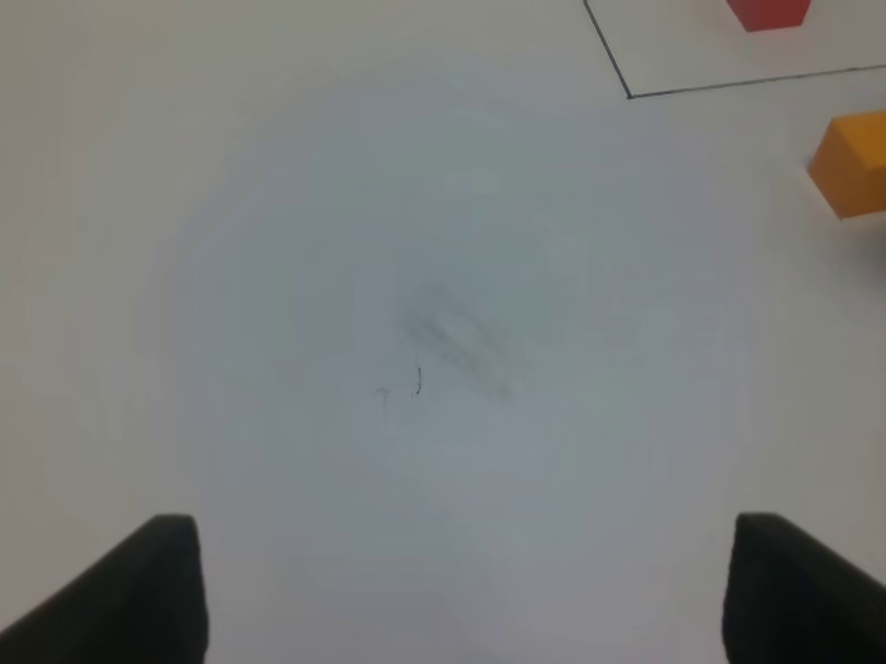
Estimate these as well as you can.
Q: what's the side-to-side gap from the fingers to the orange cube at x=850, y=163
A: 210mm to the right
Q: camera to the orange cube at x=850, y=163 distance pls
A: 447mm
